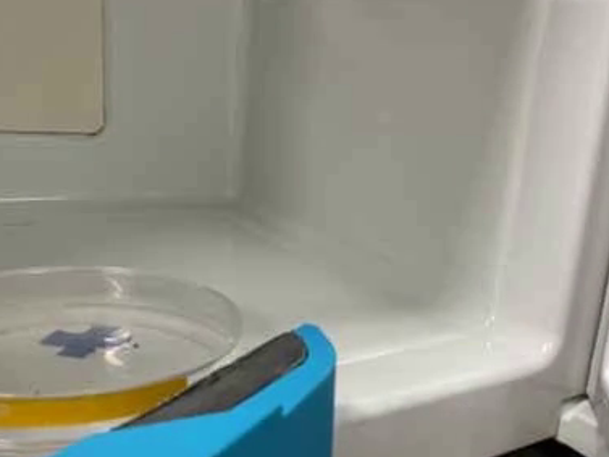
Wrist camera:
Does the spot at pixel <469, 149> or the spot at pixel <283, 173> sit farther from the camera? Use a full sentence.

Measured from the camera, the farther of the spot at pixel <469, 149> and the spot at pixel <283, 173> is the spot at pixel <283, 173>.

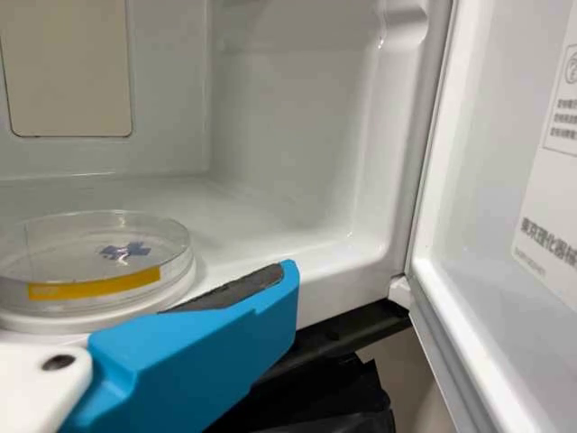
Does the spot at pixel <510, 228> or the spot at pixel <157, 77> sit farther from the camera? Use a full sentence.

Measured from the camera, the farther of the spot at pixel <510, 228> and the spot at pixel <157, 77> is the spot at pixel <157, 77>.

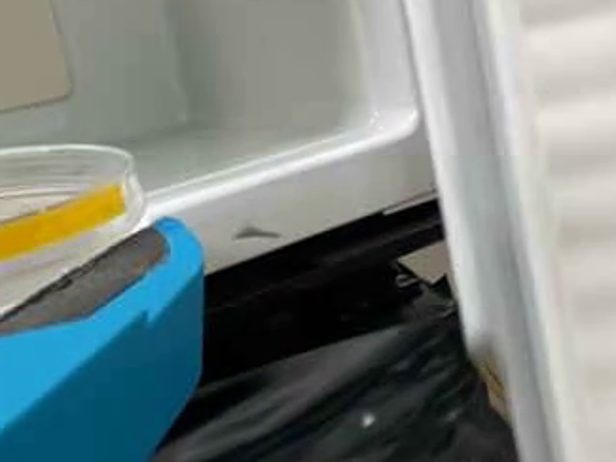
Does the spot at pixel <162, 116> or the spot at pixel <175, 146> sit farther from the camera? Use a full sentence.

Measured from the camera, the farther of the spot at pixel <162, 116> and the spot at pixel <175, 146> is the spot at pixel <162, 116>.

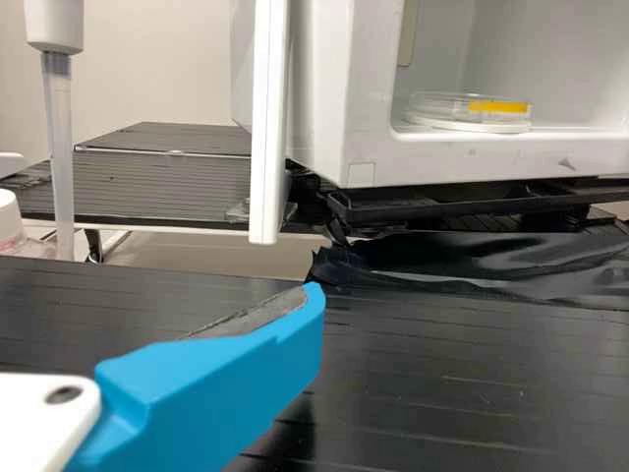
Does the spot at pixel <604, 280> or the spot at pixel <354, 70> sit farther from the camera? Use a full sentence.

Measured from the camera, the farther of the spot at pixel <604, 280> and the spot at pixel <354, 70> is the spot at pixel <604, 280>.

